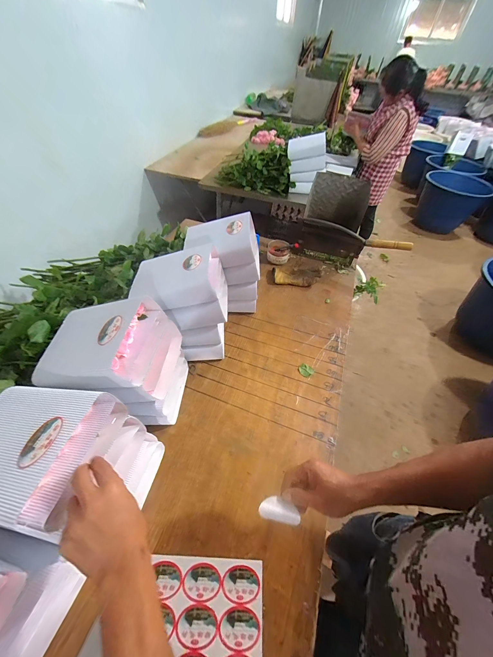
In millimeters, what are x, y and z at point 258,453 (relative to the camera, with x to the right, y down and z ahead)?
(31, 313, 624)

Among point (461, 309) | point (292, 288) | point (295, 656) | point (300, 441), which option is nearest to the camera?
point (295, 656)

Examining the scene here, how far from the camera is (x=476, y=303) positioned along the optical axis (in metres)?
1.518

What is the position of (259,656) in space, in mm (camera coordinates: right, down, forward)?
(22, 546, 414)

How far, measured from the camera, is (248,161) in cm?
142.5

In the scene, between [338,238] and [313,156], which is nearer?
[338,238]

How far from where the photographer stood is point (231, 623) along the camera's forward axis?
1.436 ft

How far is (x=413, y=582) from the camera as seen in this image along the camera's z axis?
28.2cm

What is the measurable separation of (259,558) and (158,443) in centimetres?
30.9

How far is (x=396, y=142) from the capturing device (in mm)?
1453

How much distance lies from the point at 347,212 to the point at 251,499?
4.416 ft

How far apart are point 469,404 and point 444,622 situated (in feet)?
5.181

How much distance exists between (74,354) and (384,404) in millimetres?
1517

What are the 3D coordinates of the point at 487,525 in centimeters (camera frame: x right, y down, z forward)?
(22.9, 18.8, 23.7)

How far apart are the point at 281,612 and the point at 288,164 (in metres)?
1.757

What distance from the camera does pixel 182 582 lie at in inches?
18.44

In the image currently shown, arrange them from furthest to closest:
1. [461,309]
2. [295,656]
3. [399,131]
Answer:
[461,309] > [399,131] > [295,656]

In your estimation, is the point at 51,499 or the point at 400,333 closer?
the point at 51,499

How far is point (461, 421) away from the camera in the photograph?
1.353m

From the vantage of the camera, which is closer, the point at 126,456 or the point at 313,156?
the point at 126,456

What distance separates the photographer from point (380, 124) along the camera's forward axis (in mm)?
1465

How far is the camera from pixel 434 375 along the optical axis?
152.6 centimetres

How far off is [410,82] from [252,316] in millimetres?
1637
